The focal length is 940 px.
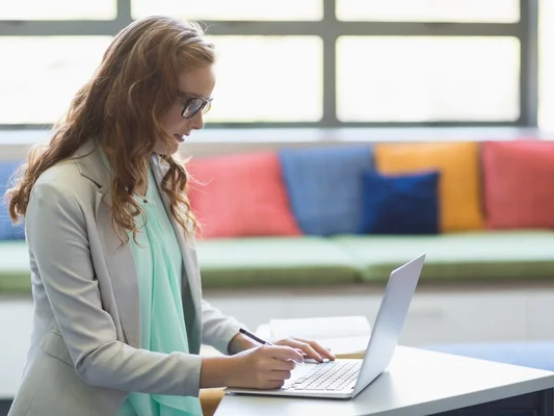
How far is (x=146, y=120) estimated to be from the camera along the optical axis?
1.72 metres

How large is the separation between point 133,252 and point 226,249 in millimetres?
2192

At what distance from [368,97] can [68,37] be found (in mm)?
1575

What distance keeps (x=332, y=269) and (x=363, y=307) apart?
202 millimetres

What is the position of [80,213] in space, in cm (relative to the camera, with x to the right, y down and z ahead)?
(-35, 1, 166)

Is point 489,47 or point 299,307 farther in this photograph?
point 489,47

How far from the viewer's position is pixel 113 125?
5.71 feet

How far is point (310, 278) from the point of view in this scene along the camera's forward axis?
147 inches

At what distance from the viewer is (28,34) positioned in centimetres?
475

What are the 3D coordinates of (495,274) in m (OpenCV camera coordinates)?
(0.88, 0.27, 3.82)

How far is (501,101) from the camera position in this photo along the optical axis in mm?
5098

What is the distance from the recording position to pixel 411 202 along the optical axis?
434 cm

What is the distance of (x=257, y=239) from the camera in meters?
4.25

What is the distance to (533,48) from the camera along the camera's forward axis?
16.3 feet

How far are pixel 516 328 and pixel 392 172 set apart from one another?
3.25 feet

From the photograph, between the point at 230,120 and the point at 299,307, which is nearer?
the point at 299,307

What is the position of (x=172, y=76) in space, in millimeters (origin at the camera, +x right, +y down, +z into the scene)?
(-193, -241, 1734)

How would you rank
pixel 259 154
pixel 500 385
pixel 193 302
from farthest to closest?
1. pixel 259 154
2. pixel 193 302
3. pixel 500 385

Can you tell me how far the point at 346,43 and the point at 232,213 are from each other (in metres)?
1.21

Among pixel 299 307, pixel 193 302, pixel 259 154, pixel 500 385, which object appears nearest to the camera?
pixel 500 385

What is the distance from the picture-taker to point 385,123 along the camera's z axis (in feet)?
16.4

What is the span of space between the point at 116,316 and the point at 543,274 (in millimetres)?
2547

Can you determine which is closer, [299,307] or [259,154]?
[299,307]
